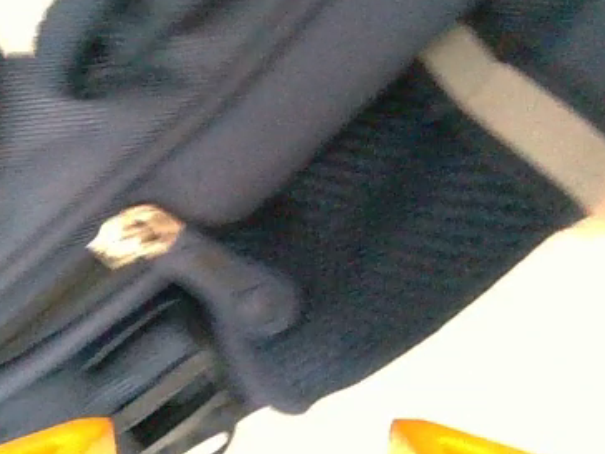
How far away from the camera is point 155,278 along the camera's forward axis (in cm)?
12.7

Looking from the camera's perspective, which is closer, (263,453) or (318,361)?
(318,361)

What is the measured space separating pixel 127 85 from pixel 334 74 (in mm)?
37

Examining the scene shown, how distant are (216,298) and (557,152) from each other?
0.218ft

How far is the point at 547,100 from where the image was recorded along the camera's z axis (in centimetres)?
11.4

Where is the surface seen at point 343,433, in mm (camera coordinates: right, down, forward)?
(11, 57, 183)

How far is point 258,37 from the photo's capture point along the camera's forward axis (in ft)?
0.35

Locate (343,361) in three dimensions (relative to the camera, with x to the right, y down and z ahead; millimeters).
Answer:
(7, 25, 125)

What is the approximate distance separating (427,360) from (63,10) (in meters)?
0.12

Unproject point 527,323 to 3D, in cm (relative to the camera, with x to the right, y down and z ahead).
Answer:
(5.7, 2.5, 17.3)

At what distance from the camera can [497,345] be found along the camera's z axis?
0.573 ft

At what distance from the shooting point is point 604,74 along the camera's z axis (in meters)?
0.11

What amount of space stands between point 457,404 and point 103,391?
0.303 ft

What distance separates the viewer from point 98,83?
0.12m

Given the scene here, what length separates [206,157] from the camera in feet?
0.38

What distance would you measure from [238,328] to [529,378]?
86 mm

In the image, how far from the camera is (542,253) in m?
0.17

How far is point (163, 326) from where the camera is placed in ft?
0.44

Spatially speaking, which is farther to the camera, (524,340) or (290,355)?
(524,340)

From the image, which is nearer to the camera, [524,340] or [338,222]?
[338,222]

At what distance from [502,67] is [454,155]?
1.7cm
